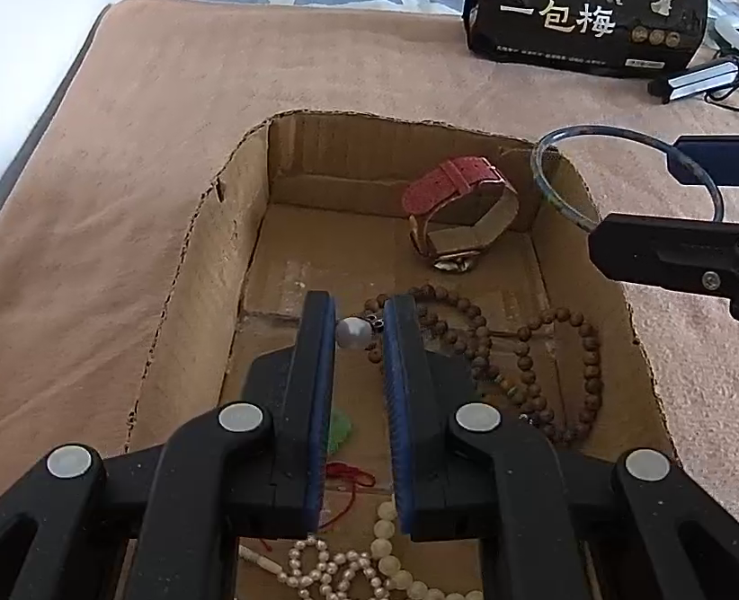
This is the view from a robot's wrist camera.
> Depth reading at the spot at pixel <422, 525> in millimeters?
76 millimetres
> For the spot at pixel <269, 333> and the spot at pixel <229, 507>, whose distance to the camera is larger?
the spot at pixel <269, 333>
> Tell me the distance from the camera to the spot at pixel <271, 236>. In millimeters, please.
289 millimetres
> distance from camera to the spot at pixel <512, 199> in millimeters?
272 millimetres
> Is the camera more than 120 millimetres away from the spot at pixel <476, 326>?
yes
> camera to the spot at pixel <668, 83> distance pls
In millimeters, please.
428 millimetres
